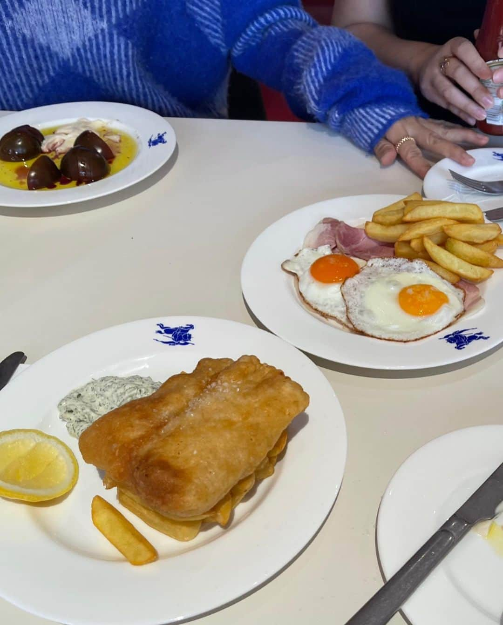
The distance between the lens and the battered fish fillet is 63 centimetres.
The longest visible dimension of the battered fish fillet is 15 centimetres.
When the thick cut chip seen at (x=443, y=211) is compared to the fried egg seen at (x=400, y=299), the one with the greater longest dimension is the fried egg.
Between the battered fish fillet seen at (x=195, y=434) and the french fry seen at (x=160, y=519), the distance is 7 centimetres.
The estimated width of the battered fish fillet is 9 centimetres.
